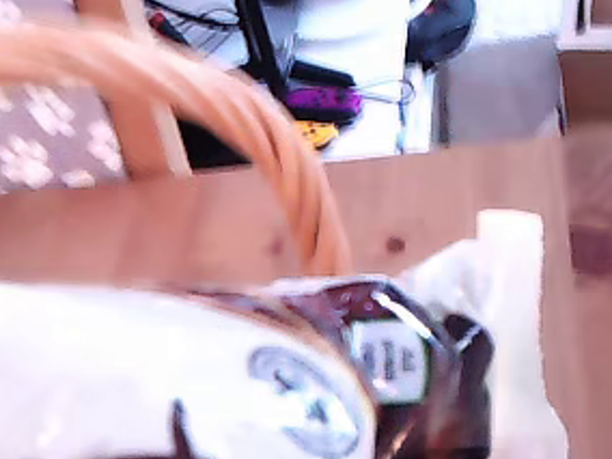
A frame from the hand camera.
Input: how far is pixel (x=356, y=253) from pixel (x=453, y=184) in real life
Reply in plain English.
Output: Approximately 0.065 metres.
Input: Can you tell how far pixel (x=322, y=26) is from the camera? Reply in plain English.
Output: Depth: 1.245 metres.
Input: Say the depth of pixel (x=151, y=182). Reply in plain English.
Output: That's 0.567 metres.
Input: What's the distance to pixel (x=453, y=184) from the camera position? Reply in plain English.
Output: The camera is 0.507 metres from pixel (x=453, y=184).
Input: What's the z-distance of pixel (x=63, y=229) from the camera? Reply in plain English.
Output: Around 0.552 metres.
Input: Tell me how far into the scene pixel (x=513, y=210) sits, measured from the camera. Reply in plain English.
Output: Looks like 0.482 metres.
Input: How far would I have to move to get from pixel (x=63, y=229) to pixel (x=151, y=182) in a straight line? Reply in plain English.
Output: It comes to 0.058 metres.
